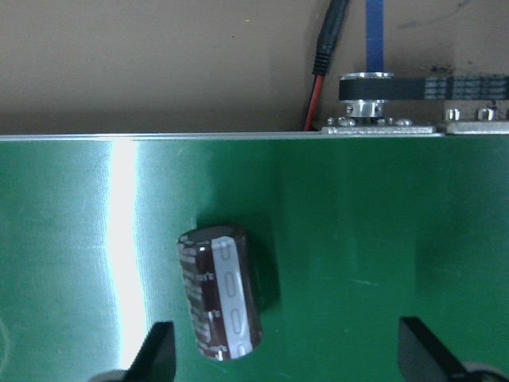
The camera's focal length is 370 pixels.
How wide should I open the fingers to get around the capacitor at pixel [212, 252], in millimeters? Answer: 28 mm.
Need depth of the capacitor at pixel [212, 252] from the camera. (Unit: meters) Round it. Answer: 0.15 m.
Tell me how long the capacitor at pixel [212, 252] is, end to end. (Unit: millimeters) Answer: 58 mm.
